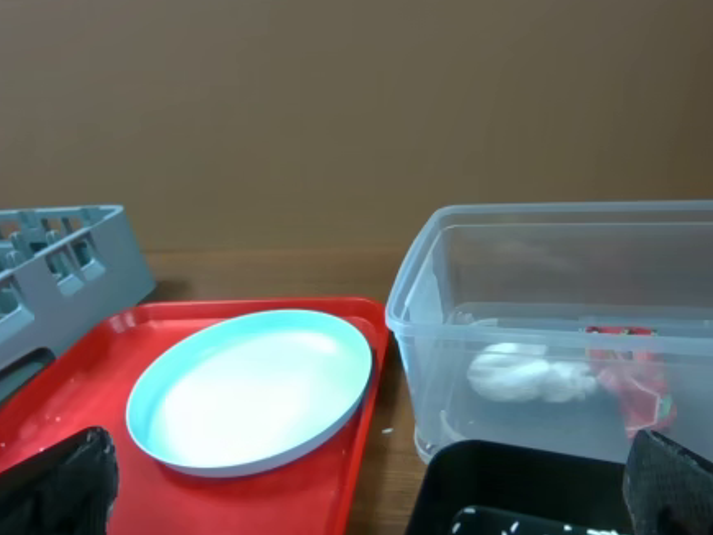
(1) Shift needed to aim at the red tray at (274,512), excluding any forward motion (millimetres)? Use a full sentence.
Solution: Lining up the fingers on the red tray means moving them 57 millimetres left and 191 millimetres down.
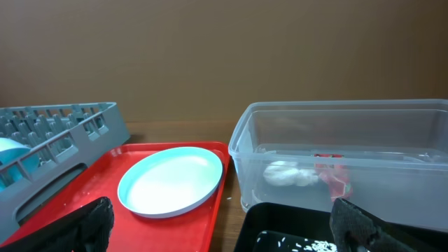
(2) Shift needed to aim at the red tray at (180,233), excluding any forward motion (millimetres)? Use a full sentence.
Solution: Lining up the fingers on the red tray means moving them 57 millimetres left and 191 millimetres down.
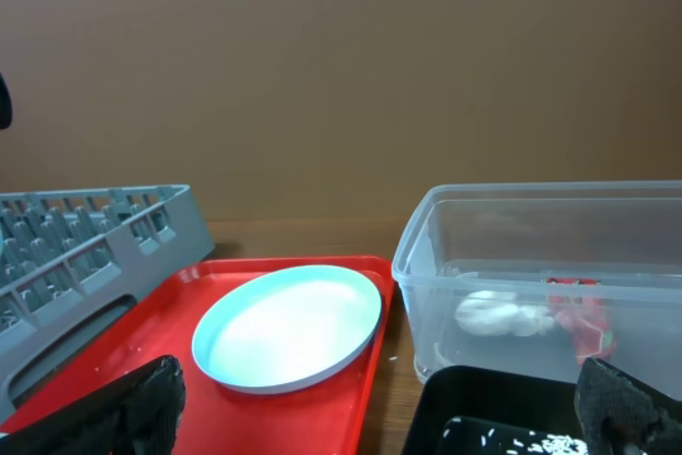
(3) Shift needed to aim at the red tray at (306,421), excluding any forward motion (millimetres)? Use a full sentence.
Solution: Lining up the fingers on the red tray means moving them 57 millimetres left and 191 millimetres down.
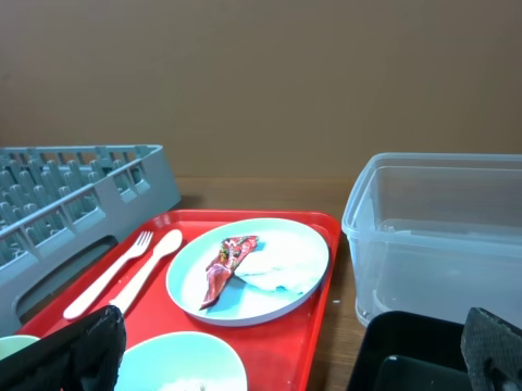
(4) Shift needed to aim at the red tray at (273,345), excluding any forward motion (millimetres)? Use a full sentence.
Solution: Lining up the fingers on the red tray means moving them 19 millimetres left and 181 millimetres down.
